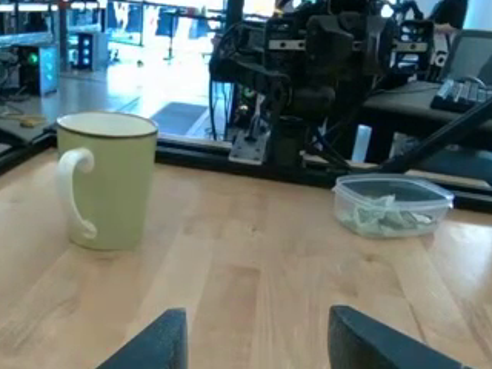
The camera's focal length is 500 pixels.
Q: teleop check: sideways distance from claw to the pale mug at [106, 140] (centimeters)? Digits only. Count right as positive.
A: -10.0
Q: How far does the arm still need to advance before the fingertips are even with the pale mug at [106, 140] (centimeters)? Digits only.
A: 33.9
